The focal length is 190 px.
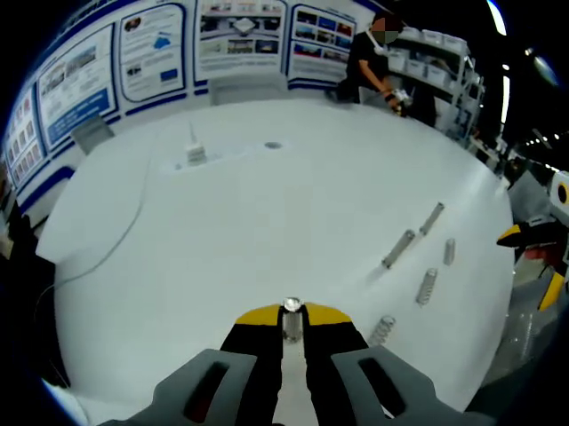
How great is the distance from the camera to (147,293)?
15.4 centimetres

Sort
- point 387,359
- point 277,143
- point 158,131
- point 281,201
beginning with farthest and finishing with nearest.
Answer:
1. point 158,131
2. point 277,143
3. point 281,201
4. point 387,359

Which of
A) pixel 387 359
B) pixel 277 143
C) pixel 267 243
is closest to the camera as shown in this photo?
pixel 387 359

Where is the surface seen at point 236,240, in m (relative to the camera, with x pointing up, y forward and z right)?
(-0.028, 0.218, -0.060)

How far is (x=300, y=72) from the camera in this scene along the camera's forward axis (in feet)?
5.775

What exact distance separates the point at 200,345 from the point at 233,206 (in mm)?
186

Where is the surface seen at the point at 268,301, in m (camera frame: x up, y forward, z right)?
(-0.081, 0.170, -0.018)

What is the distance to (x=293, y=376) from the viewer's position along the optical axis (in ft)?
0.386

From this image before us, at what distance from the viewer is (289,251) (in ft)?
0.698

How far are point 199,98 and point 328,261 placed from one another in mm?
2057

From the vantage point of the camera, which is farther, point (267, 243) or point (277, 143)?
point (277, 143)

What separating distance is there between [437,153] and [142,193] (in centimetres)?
99.7

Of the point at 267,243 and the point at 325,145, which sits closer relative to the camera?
the point at 267,243

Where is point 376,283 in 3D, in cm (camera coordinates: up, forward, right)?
(-7.5, 18.7, 10.0)

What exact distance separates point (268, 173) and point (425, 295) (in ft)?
1.000

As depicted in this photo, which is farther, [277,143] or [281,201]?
[277,143]

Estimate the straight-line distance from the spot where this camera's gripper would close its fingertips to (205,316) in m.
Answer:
0.096

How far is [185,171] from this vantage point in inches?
12.49

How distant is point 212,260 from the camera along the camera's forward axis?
0.195 meters

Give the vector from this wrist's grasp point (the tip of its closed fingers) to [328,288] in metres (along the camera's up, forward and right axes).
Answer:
(-0.016, 0.067, 0.039)

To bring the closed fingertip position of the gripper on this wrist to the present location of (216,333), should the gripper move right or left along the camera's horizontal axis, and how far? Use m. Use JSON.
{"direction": "left", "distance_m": 0.068}

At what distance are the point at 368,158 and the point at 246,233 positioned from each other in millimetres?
348

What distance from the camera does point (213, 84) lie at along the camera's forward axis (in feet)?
2.261

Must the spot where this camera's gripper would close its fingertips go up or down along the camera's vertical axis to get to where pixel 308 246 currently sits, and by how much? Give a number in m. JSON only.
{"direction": "up", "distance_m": 0.024}

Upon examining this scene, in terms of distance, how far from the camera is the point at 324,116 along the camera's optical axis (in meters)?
0.660

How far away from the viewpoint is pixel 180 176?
30.6cm

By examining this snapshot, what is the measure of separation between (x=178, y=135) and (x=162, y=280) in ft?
1.542
